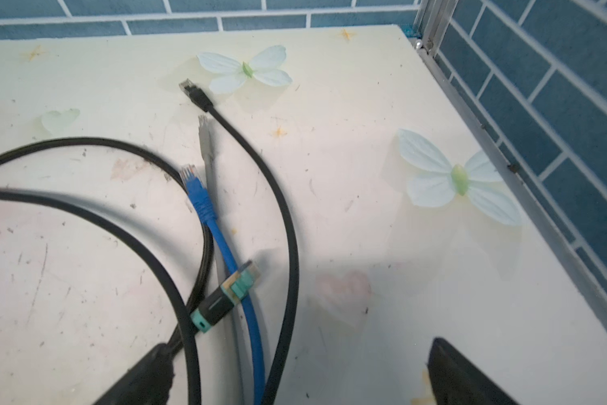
Query: Relative to the black plug at <196, 93>, does the teal-banded plug at <227, 295> belong to the background or the foreground of the shot?
Result: the foreground
Query: Picture a shutter sliding down over the image from the top. Which gets covered first: the blue plug at <198, 192> or the teal-banded plug at <227, 295>?
Result: the blue plug
Query: Which sideways error, right or left from the camera's view, does the gripper have when the black plug at <196, 93> is the reference?
Result: right
Query: A helper must lay a rope straight from the camera to one object. Which requires the shortest rope, the teal-banded plug at <227, 295> or the black plug at <196, 93>?
Result: the teal-banded plug
Query: Does the grey plug at <205, 138> lie within pixel columns width / 2 to width?
Result: no
